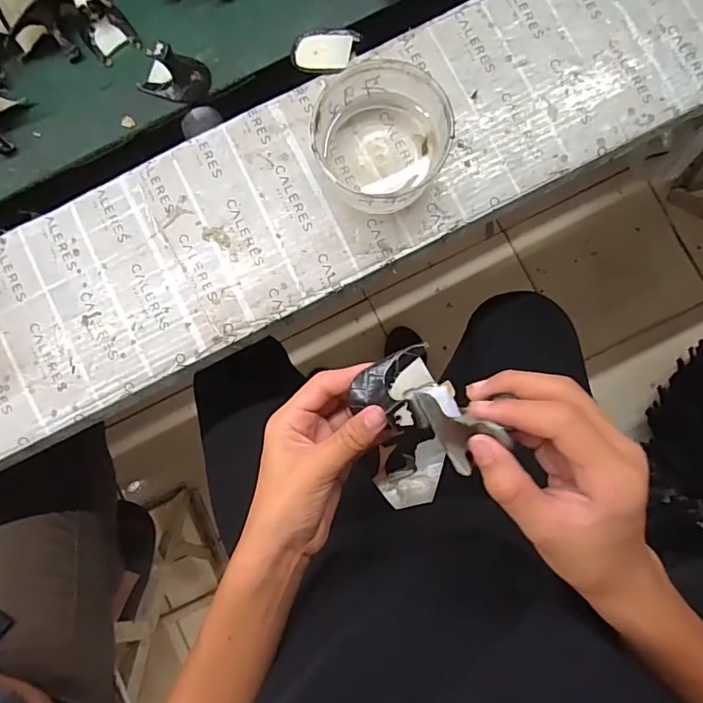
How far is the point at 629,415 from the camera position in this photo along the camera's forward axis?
1210 mm

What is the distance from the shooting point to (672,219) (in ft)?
4.391

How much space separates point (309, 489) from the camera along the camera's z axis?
0.322 metres

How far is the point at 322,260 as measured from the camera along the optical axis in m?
0.470

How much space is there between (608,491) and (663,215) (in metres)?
1.367

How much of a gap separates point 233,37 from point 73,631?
689mm

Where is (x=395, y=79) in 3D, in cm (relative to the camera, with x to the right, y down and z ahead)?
(3.9, -24.2, 44.2)

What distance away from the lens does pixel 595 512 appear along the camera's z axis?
0.813ft

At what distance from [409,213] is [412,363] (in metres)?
0.198

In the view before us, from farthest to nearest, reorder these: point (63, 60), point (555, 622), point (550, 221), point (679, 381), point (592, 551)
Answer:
point (550, 221) > point (679, 381) > point (63, 60) > point (555, 622) > point (592, 551)

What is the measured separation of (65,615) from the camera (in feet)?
1.892

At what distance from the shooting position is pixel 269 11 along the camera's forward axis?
515mm

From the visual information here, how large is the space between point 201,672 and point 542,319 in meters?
0.545

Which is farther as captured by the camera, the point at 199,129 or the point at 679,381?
the point at 679,381

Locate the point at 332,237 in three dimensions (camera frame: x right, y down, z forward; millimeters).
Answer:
(-18, -108, 470)

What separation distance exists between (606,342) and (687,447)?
30.9 cm

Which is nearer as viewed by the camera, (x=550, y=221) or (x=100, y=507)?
(x=100, y=507)

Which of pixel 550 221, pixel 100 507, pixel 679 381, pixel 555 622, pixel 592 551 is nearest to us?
pixel 592 551

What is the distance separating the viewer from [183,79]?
0.493m

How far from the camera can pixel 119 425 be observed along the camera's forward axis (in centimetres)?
124.7

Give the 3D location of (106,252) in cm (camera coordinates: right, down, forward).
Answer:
(-23.6, -9.6, 48.0)

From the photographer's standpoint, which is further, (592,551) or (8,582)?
(8,582)

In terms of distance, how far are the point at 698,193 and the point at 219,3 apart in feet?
4.338
